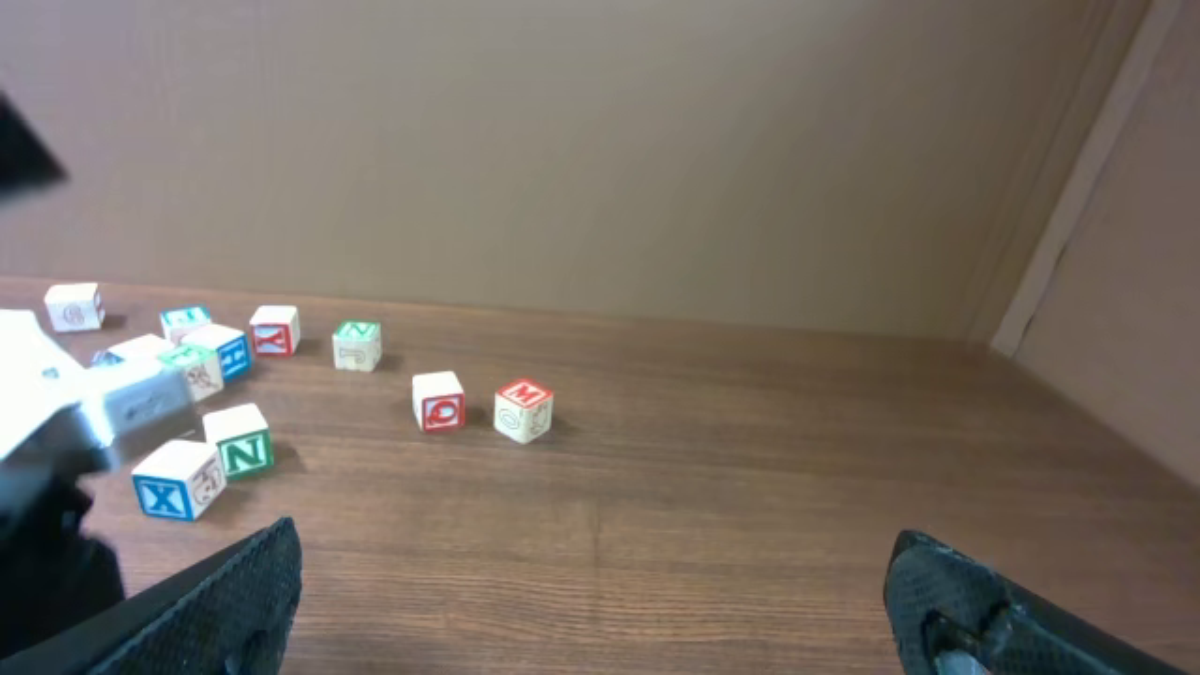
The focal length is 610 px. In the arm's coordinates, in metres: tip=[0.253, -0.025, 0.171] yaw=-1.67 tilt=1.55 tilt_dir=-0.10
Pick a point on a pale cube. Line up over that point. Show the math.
Pale cube: pixel (180, 484)
Going straight down, the gripper lands: below the picture
Offset right in the picture ~ -0.202 m
Offset up in the picture ~ 0.180 m
Picture right, in the arm's axes = (cos(yaw), sin(yaw)) = (cos(-1.67), sin(-1.67)) = (-0.099, -0.995)
Picture up, in the arm's axes = (-sin(yaw), cos(yaw)) = (0.995, -0.099)
Move = offset right * picture right + offset up * picture up = -0.202 * (-0.099, -0.995) + 0.180 * (0.995, -0.099) = (0.199, 0.183) m
Goal = tip + move = (0.253, -0.025) + (0.199, 0.183) = (0.452, 0.158) m
Length of the move = sqrt(0.199**2 + 0.183**2) = 0.270 m
Lined up to begin with (within 0.02 m)? 0.270 >= 0.02, so no
